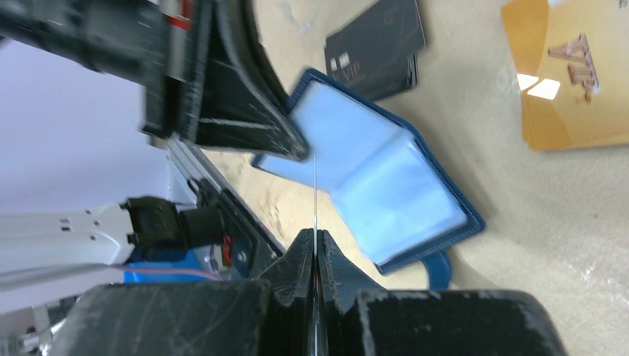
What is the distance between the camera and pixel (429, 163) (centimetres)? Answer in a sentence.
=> Seen from the camera, pixel (429, 163) lies at a depth of 20.3cm.
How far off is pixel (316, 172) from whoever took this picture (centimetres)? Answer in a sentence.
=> In this image, the depth of pixel (316, 172) is roughly 25.0cm.
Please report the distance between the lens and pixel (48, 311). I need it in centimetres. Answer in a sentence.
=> Looking through the camera, pixel (48, 311) is about 102.9cm away.
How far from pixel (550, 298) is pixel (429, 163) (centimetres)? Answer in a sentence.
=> The distance of pixel (429, 163) from pixel (550, 298) is about 10.5cm.
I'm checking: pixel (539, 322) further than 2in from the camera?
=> no
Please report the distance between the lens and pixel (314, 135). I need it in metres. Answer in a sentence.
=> Looking through the camera, pixel (314, 135) is about 0.222m away.
